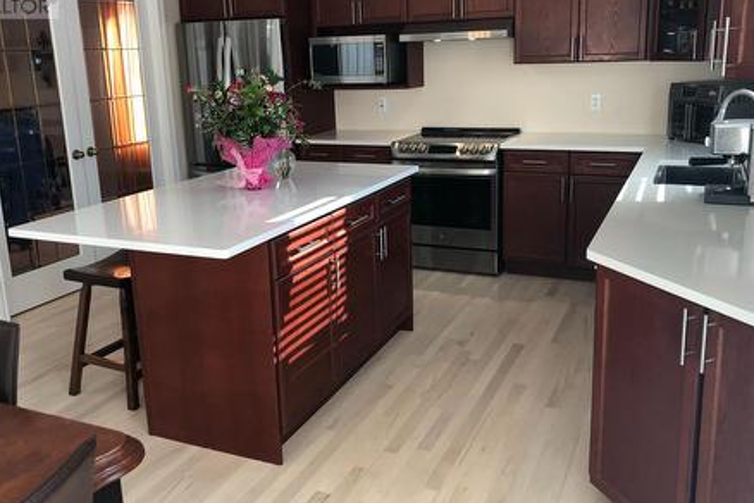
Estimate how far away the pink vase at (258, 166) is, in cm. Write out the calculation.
Edge pixels: (216, 146), (291, 146)
True span ≈ 33.1 cm
Span in the image = 291 − 216 = 75 px
Focal length ≈ 700 px
Distance = focal length × true span / span in the image = 700 × 33.1 / 75 = 308.9 cm
